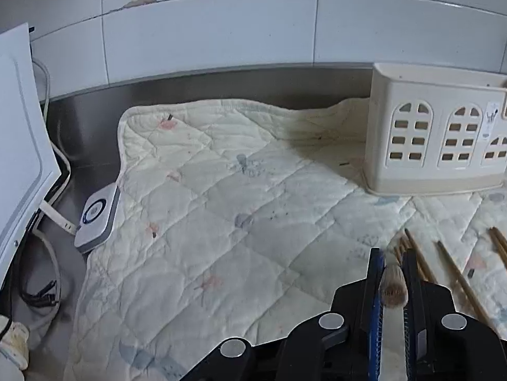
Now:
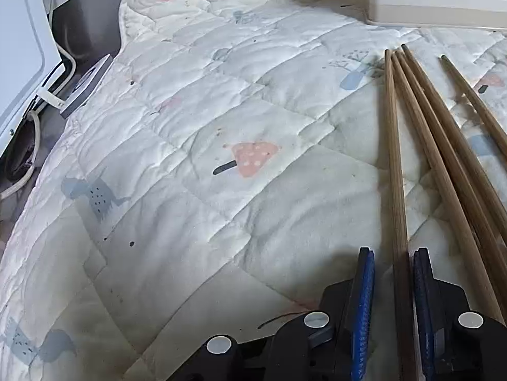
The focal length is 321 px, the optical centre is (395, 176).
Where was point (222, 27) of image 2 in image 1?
[232, 179]
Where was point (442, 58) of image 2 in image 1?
[438, 244]
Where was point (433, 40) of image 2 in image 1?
[426, 216]
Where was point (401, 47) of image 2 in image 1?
[404, 231]
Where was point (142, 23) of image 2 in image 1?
[142, 146]
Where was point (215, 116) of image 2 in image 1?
[266, 306]
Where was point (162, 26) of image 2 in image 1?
[164, 154]
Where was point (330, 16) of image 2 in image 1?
[333, 179]
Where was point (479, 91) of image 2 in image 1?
[468, 276]
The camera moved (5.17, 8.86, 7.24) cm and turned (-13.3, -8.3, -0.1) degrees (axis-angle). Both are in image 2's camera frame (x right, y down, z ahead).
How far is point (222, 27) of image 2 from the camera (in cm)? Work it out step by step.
Same point in image 1: (232, 179)
Lens distortion: too large to triangulate
Depth by eye ≈ 30.4 cm
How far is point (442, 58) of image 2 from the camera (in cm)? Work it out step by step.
Same point in image 1: (438, 244)
Lens distortion: too large to triangulate
Depth by eye ≈ 24.4 cm
